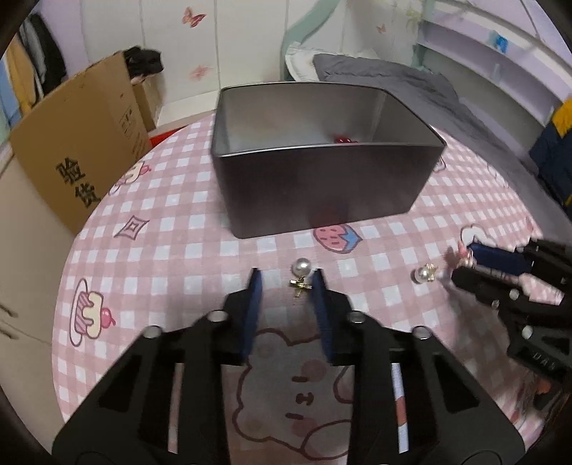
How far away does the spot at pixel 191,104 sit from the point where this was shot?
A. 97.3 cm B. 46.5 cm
A
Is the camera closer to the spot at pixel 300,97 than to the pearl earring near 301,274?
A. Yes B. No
B
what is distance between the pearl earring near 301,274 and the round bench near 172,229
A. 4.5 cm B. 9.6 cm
B
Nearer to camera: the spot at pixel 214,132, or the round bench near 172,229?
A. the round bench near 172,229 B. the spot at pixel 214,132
B
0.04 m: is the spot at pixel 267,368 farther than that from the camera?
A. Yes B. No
A
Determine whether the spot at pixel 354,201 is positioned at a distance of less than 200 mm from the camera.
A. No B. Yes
B
